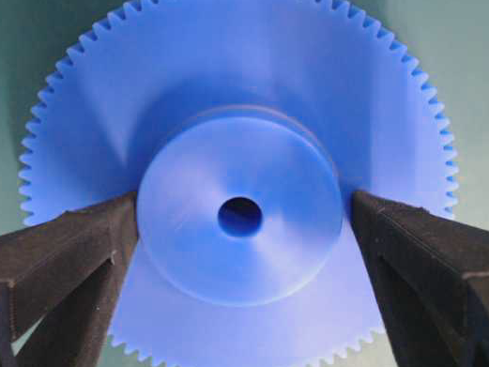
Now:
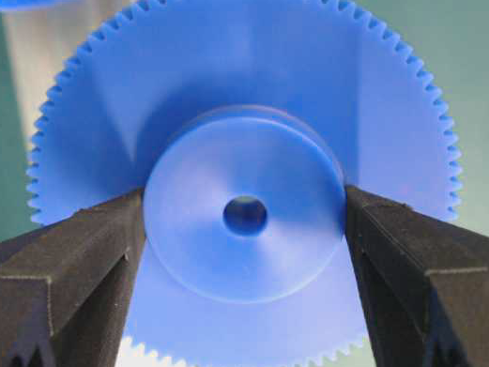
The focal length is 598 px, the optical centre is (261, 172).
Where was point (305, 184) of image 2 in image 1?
moved
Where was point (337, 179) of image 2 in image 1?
moved
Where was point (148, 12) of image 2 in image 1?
moved
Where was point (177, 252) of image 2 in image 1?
moved
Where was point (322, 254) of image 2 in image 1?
moved
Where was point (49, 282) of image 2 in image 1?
on the gripper
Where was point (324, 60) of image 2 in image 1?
out of view
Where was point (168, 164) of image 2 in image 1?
moved
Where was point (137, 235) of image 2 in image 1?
moved
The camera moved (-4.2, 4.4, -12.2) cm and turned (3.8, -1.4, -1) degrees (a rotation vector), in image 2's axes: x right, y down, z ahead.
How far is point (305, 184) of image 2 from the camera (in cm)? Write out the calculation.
Match in image 1: it moved, so can't triangulate
Depth by eye ≈ 15.4 cm
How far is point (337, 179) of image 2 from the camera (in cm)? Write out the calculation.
Match in image 1: it moved, so can't triangulate
Depth by eye ≈ 15.3 cm
